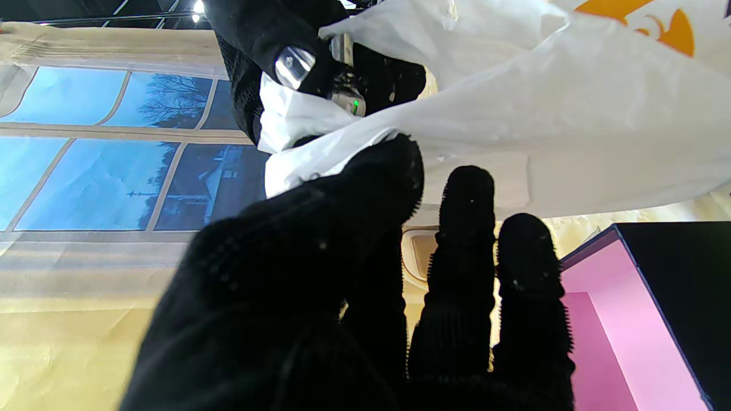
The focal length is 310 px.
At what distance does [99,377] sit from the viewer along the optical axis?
1.314 feet

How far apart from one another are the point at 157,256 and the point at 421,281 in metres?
0.44

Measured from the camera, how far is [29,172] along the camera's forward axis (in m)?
0.60

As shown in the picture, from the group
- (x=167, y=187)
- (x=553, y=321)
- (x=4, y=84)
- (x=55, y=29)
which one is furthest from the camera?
(x=55, y=29)

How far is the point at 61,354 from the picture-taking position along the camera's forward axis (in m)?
0.41

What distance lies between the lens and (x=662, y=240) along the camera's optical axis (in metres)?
0.16

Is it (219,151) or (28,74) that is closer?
(219,151)

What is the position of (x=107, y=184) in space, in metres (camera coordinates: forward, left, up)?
(0.597, 0.492, 0.050)

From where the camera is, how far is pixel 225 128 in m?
0.76

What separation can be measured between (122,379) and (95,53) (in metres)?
0.97

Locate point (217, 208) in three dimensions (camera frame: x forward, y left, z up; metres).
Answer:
(0.593, 0.275, 0.005)

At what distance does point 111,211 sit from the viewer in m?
0.56

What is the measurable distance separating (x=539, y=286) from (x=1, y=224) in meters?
0.79

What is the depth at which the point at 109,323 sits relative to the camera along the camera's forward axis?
1.440 ft

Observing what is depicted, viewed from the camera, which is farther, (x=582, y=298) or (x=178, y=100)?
(x=178, y=100)

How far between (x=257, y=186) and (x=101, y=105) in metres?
0.50

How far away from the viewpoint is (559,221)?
1.023 feet

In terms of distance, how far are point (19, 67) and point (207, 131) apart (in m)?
0.61

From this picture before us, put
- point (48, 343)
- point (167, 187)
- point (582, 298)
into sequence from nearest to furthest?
point (582, 298) → point (48, 343) → point (167, 187)

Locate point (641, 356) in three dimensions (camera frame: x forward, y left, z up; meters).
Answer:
(0.229, -0.208, -0.109)

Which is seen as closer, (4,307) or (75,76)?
(4,307)

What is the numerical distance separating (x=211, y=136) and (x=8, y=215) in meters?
0.37

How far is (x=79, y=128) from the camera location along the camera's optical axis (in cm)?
69.6
